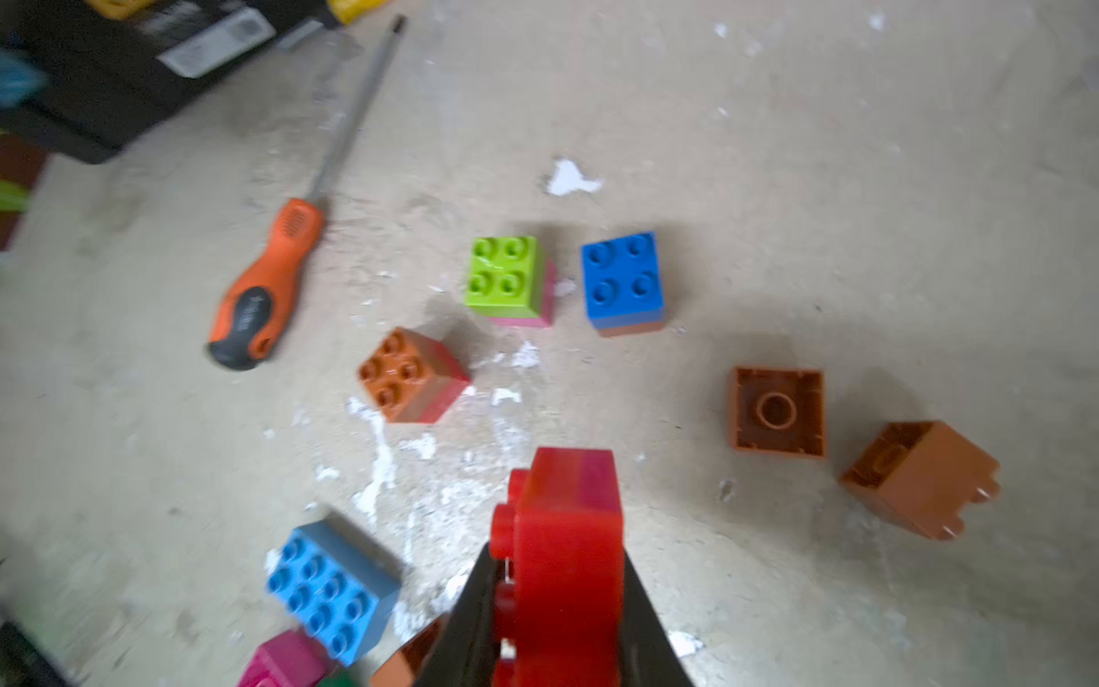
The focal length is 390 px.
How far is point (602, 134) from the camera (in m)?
0.221
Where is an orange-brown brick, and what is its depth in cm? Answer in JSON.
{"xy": [921, 470], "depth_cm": 12.7}
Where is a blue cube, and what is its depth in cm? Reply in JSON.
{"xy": [333, 588], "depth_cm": 19.3}
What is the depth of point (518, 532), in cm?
6.9
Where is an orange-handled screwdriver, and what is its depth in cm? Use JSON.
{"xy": [257, 304], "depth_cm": 23.6}
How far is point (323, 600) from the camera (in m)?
0.190
